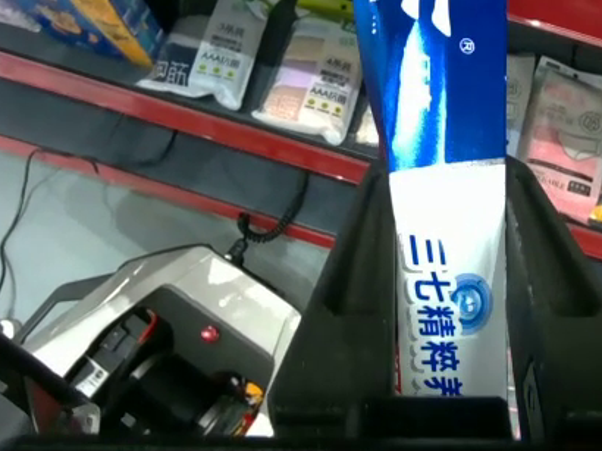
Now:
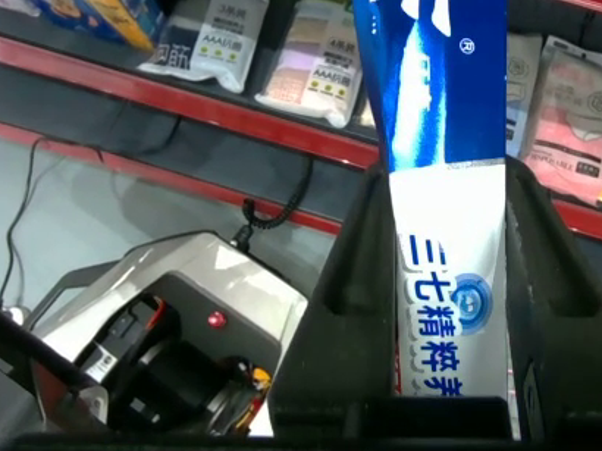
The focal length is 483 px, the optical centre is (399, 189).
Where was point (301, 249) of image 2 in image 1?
[296, 262]
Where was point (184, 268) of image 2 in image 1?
[178, 281]
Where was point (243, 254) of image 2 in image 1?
[237, 268]
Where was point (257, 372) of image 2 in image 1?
[250, 386]
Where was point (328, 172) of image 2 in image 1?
[323, 187]
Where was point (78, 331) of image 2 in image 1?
[70, 344]
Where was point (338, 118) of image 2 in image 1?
[334, 135]
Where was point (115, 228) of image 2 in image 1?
[109, 240]
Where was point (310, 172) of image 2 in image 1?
[305, 187]
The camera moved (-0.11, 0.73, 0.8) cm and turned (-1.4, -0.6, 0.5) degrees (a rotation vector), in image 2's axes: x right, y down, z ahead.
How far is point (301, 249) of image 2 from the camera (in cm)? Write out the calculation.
Same point in image 1: (296, 262)
Lens distortion: small
Without the rotation = (296, 262) rotated by (1.4, 0.6, -0.5) degrees = (302, 251)
Disparity in y = 251 - 249 = 2 px, too small to triangulate
Estimated depth ≈ 112.1 cm
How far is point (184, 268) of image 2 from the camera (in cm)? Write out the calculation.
Same point in image 1: (178, 281)
Lens distortion: small
Without the rotation = (178, 281) rotated by (1.4, 0.6, -0.5) degrees = (186, 270)
Disparity in x = 186 - 184 = 2 px, too small to triangulate
Estimated depth ≈ 88.6 cm
